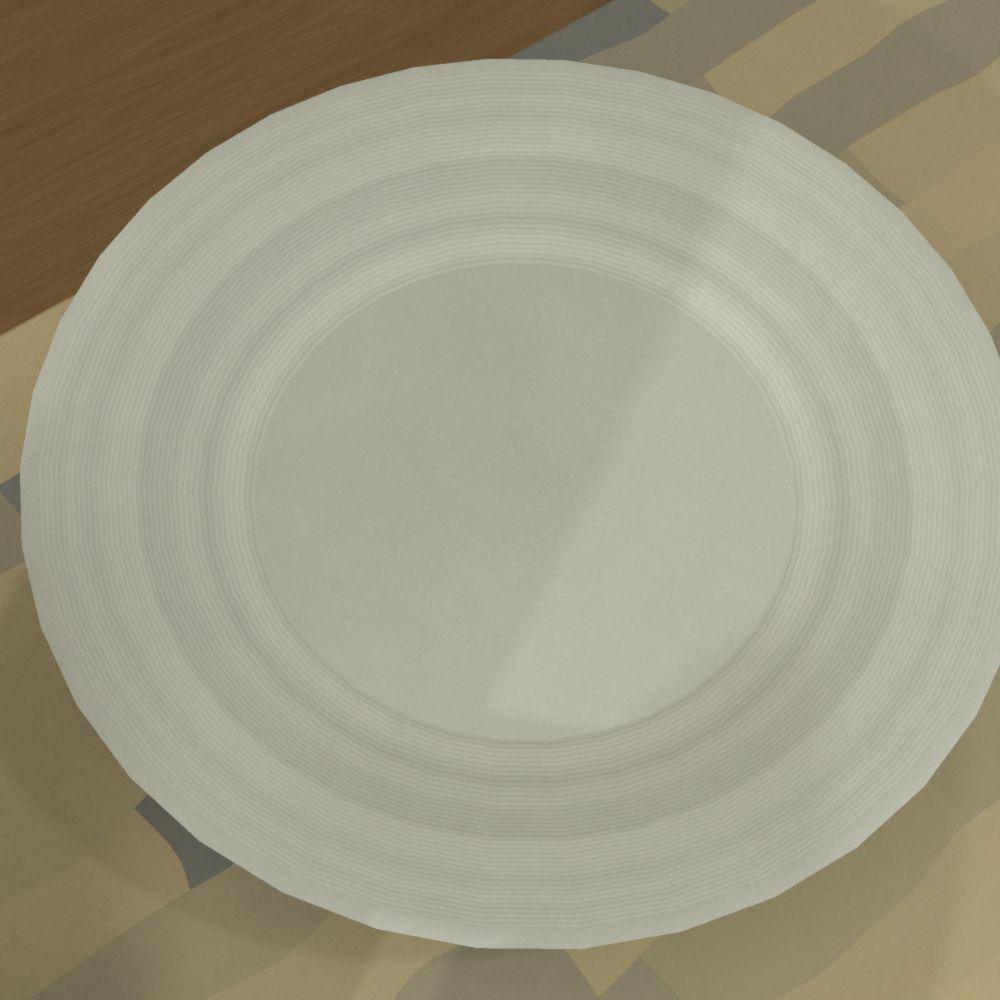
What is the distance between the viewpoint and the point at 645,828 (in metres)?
0.25

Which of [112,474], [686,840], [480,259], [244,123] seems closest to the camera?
[686,840]

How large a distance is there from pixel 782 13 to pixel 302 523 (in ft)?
0.56

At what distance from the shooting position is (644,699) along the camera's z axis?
268 millimetres

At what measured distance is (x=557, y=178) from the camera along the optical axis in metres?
0.31

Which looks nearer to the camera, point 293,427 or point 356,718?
point 356,718

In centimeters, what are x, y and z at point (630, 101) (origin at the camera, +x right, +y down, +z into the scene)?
(2.7, -8.3, 31.1)

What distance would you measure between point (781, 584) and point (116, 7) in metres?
1.51

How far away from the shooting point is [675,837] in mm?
245

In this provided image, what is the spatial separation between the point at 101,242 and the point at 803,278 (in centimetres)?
126.9

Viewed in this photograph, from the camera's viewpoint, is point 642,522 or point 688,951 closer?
point 688,951

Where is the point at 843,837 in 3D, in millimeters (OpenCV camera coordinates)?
(55, 54, 239)

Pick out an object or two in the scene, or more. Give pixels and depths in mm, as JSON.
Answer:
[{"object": "plate", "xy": [521, 504], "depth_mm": 285}]

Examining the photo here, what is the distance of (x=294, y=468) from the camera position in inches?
11.34

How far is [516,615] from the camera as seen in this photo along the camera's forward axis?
0.902 ft

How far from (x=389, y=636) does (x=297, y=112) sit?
0.11 meters

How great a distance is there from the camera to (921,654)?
0.26 m

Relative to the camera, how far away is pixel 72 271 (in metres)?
1.45
